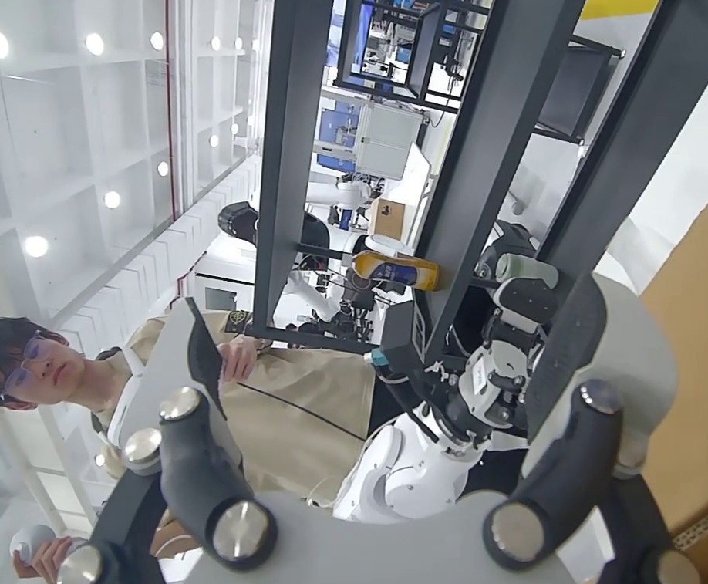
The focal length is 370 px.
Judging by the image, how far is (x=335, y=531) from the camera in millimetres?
64

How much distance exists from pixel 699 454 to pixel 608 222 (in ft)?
2.482

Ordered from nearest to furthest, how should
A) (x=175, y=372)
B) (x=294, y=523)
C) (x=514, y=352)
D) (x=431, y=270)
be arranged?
1. (x=294, y=523)
2. (x=175, y=372)
3. (x=514, y=352)
4. (x=431, y=270)

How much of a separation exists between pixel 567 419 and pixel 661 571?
2.9 cm

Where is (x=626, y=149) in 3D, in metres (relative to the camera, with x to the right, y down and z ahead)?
(0.589, -0.301, 0.714)

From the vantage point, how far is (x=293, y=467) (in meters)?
0.834

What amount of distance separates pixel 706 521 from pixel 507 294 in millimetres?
231

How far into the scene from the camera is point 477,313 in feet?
4.525

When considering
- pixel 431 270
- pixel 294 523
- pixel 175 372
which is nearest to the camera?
pixel 294 523

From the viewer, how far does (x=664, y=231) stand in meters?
0.340

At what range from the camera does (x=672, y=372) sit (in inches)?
2.85

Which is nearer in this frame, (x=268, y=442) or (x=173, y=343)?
(x=173, y=343)

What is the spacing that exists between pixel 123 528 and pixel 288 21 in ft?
1.662

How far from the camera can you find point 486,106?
0.625 m

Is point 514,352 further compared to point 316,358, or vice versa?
point 316,358

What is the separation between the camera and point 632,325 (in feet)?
0.252

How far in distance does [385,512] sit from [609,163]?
0.829 m

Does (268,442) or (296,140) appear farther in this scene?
(268,442)

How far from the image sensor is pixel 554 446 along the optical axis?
0.229 ft

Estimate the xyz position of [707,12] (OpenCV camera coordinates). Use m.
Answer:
(0.639, -0.504, 0.527)

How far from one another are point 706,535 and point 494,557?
0.516 ft

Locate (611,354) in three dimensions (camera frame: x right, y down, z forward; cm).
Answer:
(5.4, 1.4, 7.4)

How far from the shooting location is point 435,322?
0.746 meters
